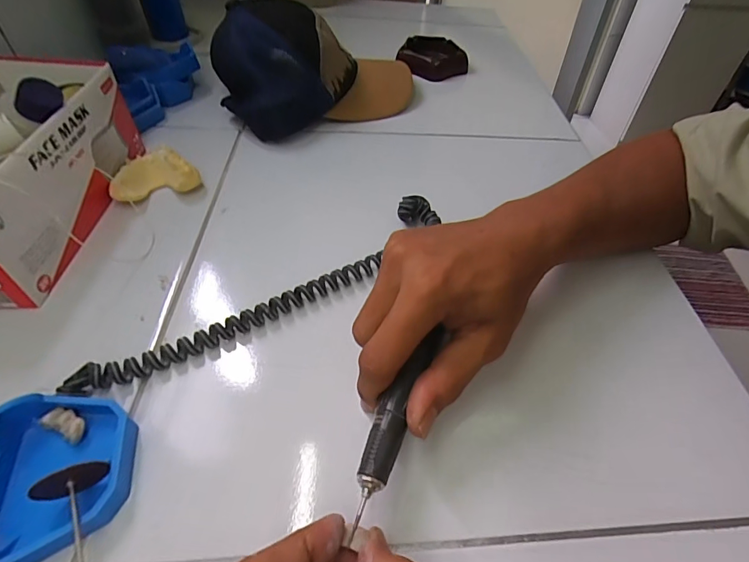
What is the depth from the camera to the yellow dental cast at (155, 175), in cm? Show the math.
Opposite edges: (108, 190), (200, 173)
True size across the view: about 8.4 cm
Size in pixels = sqrt((200 - 108)^2 + (190 - 173)^2) = 94 px
Focal length: about 420 px
Distance from the camera = focal length * true size / size in pixels = 420 * 8.4 / 94 = 37.5 cm
